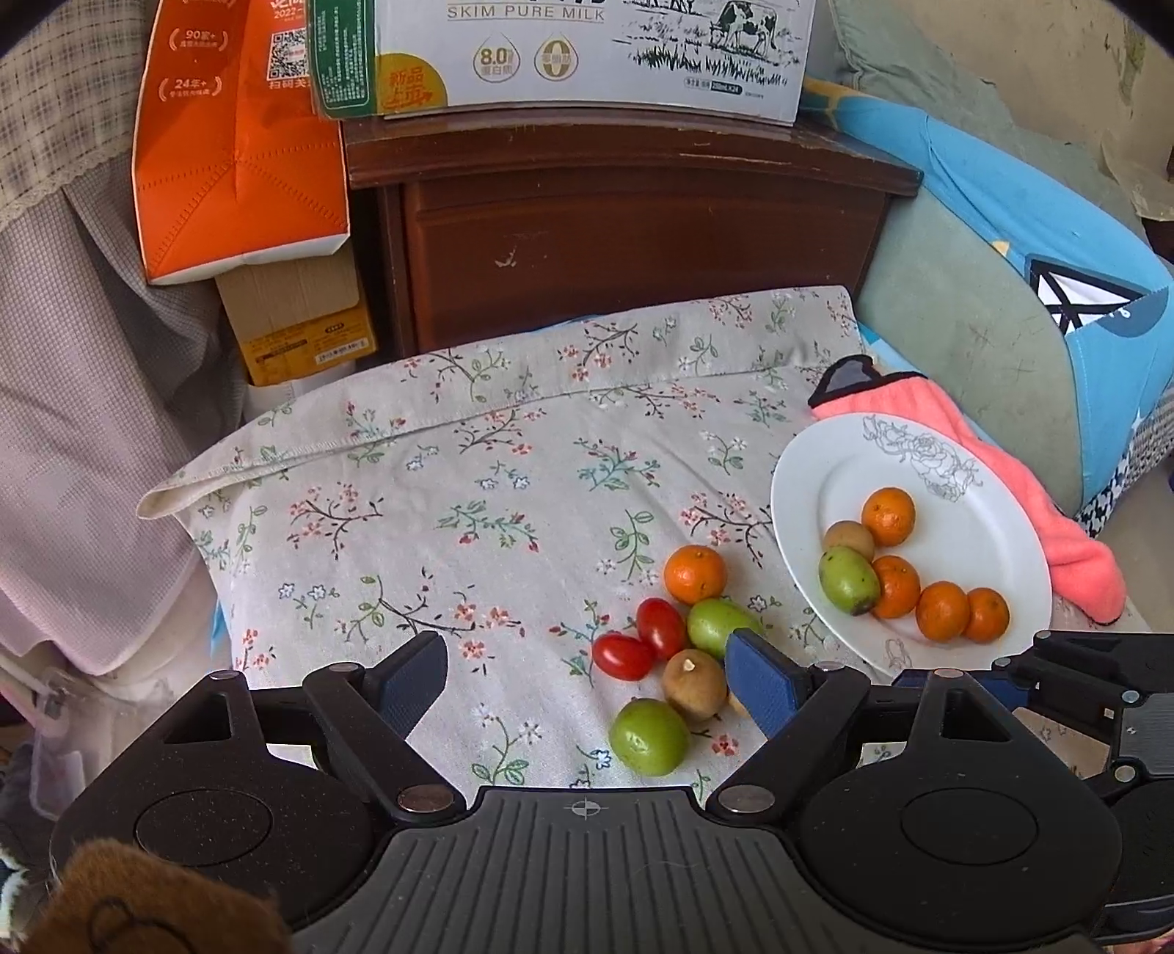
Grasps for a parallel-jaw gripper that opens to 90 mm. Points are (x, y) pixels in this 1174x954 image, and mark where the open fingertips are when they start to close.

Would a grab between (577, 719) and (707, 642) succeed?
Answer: No

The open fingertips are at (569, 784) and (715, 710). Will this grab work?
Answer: Yes

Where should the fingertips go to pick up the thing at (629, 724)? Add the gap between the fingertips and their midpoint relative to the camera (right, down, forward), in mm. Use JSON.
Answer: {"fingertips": [[591, 713], [700, 777]], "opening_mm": 53, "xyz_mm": [23, 98, 210]}

